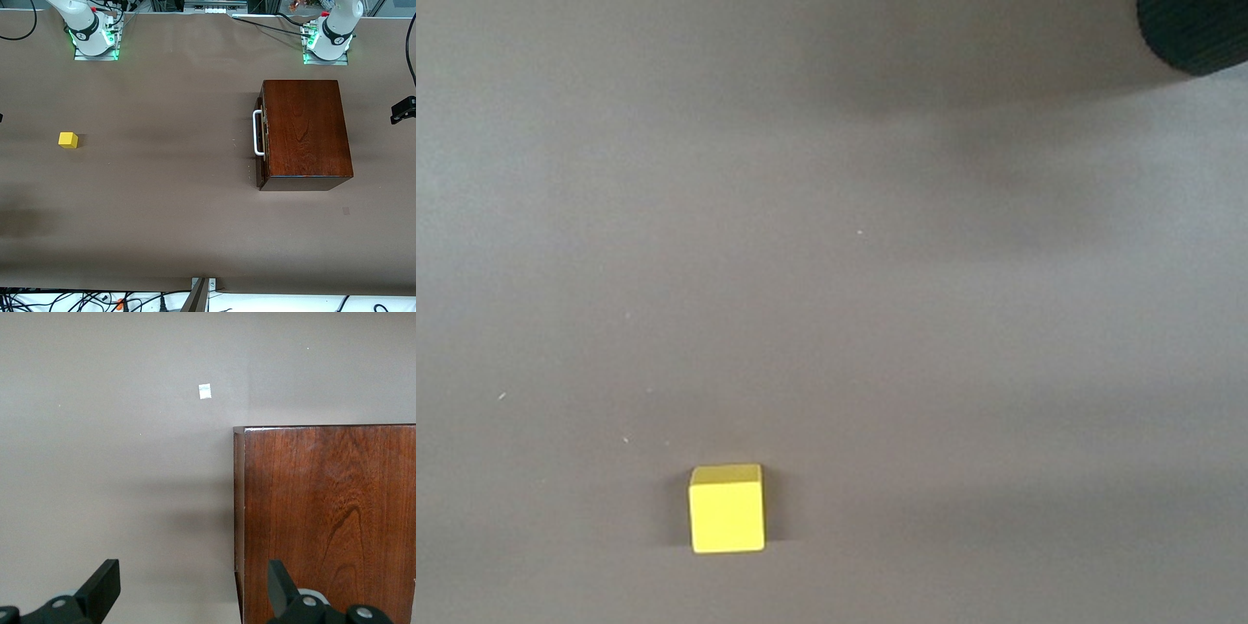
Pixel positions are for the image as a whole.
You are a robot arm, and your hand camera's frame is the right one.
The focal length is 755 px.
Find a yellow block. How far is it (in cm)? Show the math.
Location: (727, 510)
Edge pixels: (689, 508), (765, 508)
Span in pixels = 765 - 689 = 76 px
Real span ≈ 5.1 cm
Distance from the camera = focal length · real span / span in pixels = 755 · 5.1 / 76 = 50.7 cm
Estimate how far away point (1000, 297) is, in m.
0.526
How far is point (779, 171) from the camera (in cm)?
51.4
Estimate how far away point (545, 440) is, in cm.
55.6
